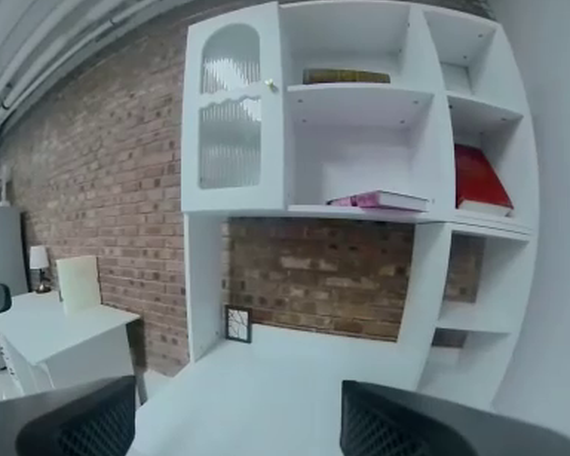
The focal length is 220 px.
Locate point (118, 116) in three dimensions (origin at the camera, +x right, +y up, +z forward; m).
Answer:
(-0.894, 0.681, 1.026)

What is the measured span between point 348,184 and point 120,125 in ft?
3.936

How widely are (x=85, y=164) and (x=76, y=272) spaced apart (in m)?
0.689

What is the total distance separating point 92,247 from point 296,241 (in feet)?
4.004

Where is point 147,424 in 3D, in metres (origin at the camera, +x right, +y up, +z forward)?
(-0.304, -0.450, 0.330)

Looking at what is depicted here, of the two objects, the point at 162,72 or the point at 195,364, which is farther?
the point at 162,72

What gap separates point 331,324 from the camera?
0.843 m

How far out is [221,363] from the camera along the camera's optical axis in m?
0.643

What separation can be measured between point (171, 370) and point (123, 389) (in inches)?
51.06

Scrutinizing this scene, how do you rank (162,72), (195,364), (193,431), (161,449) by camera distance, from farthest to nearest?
(162,72) > (195,364) > (193,431) > (161,449)

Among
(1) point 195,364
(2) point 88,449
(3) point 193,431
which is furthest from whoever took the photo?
(1) point 195,364

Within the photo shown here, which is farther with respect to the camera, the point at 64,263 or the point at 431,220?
the point at 64,263

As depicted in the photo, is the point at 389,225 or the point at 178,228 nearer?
the point at 389,225

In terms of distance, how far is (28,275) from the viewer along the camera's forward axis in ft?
4.015

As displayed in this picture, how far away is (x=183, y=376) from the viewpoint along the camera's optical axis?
0.539m

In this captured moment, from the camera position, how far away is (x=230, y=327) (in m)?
0.818

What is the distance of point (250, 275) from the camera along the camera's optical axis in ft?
2.946

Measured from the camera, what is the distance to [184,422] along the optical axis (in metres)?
0.366

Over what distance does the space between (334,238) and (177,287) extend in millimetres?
745

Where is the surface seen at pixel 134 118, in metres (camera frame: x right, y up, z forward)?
(-0.759, 0.625, 1.003)

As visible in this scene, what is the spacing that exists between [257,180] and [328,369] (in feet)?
2.062

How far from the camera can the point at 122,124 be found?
3.343 feet

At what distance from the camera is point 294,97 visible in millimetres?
600
